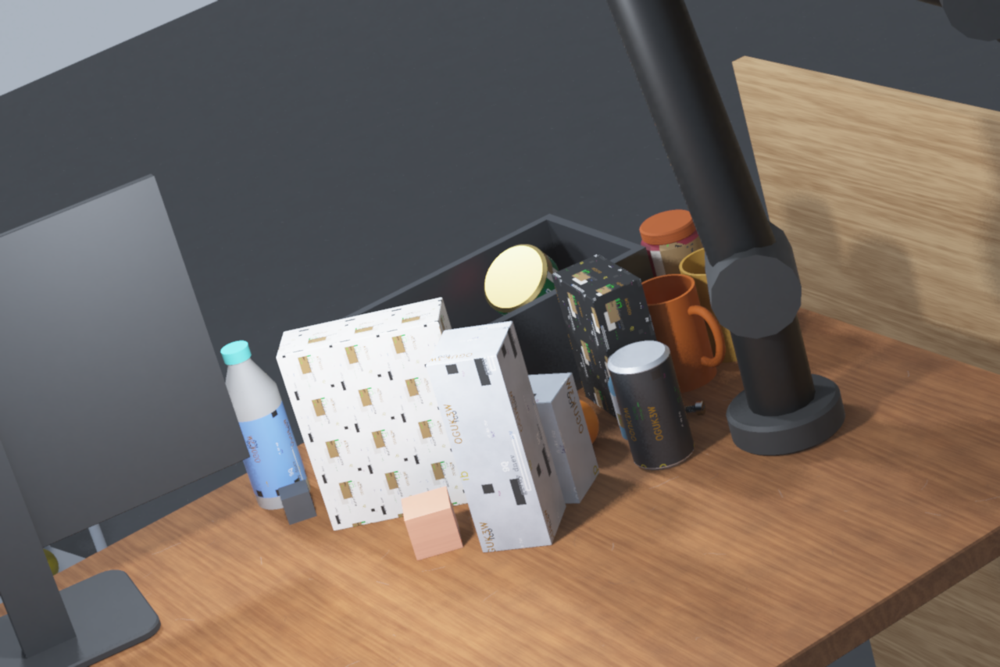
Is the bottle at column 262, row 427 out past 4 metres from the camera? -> No
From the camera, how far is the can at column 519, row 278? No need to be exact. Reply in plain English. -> Close to 2.9 metres.
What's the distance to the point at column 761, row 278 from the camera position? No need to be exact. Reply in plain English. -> Depth: 2.6 metres.
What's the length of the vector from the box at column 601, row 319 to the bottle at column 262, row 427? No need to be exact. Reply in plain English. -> The distance is about 0.4 metres.
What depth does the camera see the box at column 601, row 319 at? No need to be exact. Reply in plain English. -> Roughly 2.8 metres from the viewpoint.
